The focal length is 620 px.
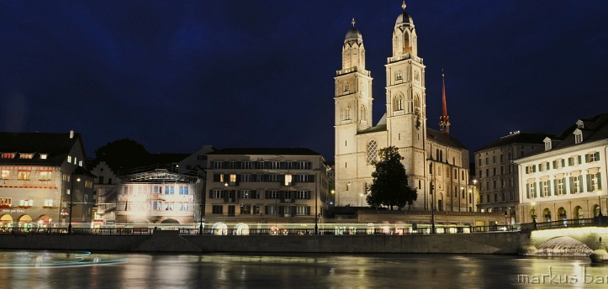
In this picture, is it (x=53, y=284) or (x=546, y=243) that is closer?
(x=53, y=284)

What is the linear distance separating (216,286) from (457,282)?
39.0 ft

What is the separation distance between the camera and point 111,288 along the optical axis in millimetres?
27101

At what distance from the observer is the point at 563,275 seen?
3497 cm

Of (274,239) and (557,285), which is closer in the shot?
(557,285)

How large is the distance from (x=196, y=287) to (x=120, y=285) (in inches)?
147

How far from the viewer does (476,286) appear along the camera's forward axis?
29.2m

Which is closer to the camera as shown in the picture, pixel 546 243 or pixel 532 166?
pixel 546 243

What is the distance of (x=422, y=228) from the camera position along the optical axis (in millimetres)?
76238

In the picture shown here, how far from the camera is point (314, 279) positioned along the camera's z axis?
106ft

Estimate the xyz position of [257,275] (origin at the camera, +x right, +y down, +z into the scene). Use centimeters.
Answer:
(-261, 739, 3489)

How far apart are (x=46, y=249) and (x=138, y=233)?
10.1 m

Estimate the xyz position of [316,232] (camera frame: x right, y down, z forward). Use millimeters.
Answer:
(1423, 9905, 69571)

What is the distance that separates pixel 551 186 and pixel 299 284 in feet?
172

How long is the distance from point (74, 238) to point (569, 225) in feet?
169

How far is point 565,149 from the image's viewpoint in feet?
231

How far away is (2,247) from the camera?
232ft

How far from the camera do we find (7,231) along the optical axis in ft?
238

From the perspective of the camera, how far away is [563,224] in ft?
180

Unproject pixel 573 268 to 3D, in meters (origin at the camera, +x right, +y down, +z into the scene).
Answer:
(17.94, 8.25, 40.91)

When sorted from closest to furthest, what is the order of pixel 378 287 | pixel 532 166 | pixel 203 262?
pixel 378 287 → pixel 203 262 → pixel 532 166

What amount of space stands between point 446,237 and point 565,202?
49.4 feet

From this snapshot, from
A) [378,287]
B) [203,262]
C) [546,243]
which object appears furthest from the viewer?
[546,243]
